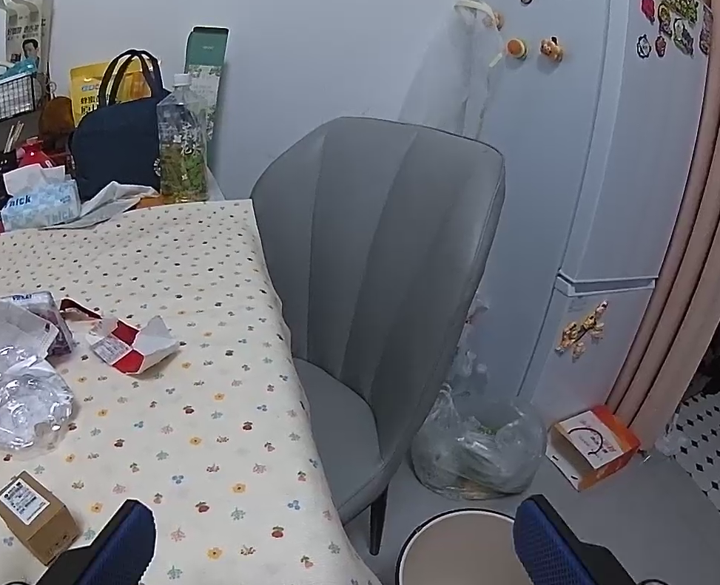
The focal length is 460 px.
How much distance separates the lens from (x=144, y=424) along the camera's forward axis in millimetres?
280

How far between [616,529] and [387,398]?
0.908m

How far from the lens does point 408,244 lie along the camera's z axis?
69.5 centimetres

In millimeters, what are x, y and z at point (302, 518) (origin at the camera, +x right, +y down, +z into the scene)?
(-32, 125, 231)

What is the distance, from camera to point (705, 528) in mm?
1000

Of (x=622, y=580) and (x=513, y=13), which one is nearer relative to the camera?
(x=622, y=580)

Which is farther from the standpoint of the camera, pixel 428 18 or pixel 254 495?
pixel 428 18

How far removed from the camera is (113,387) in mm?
310

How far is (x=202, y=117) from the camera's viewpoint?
705 mm

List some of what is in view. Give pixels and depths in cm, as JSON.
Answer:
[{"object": "grey chair", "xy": [377, 278], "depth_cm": 74.9}]

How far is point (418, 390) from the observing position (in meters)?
0.613

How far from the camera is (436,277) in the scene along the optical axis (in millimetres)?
615

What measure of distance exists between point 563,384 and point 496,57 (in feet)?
3.001

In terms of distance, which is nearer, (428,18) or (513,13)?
(513,13)

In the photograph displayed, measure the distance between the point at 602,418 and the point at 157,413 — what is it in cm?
140.8

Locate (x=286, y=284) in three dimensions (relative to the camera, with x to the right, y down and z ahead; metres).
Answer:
(-0.134, -0.016, 0.835)

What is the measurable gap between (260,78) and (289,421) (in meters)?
1.030

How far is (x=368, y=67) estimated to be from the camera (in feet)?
3.797
